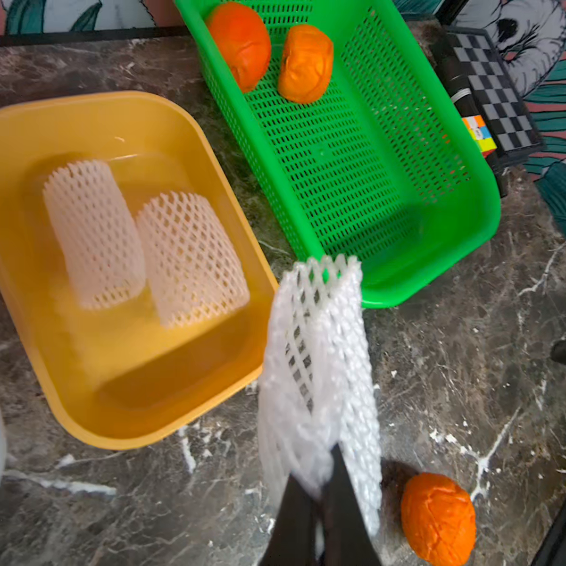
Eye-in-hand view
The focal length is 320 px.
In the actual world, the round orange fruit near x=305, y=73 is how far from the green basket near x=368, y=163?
13.0cm
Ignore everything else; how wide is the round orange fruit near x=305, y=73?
6.0cm
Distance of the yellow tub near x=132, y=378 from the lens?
26.3cm
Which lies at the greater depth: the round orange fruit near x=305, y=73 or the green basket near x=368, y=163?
the green basket
